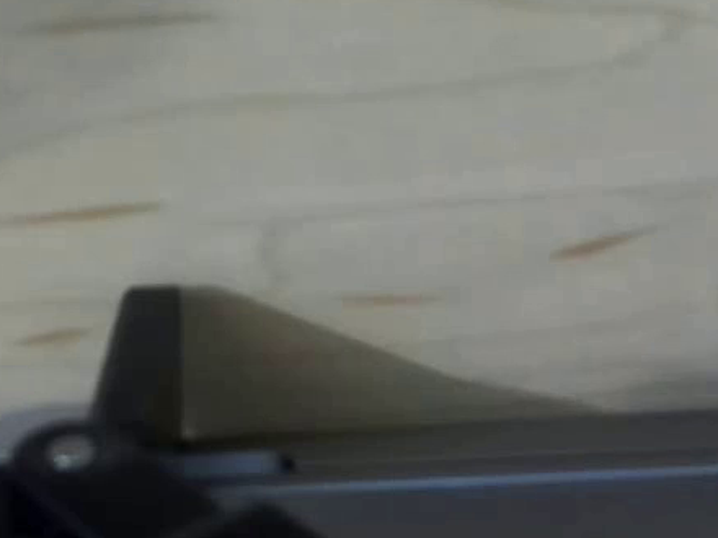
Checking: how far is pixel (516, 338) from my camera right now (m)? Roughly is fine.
0.16 m
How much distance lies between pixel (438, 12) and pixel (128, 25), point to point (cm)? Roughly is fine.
4 cm
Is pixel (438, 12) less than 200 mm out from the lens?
Yes
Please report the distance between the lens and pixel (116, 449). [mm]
116 mm
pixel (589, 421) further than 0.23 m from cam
No
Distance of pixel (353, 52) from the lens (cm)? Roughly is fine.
14 cm
